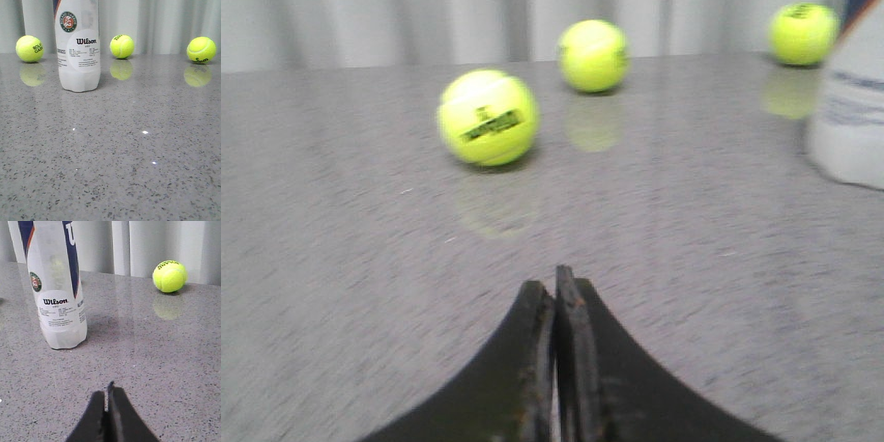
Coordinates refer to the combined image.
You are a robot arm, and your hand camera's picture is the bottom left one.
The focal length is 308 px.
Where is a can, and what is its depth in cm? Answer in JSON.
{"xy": [54, 279], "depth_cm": 42.1}
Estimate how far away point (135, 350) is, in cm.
47.3
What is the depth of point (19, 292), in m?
0.725
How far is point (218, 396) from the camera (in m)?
0.373
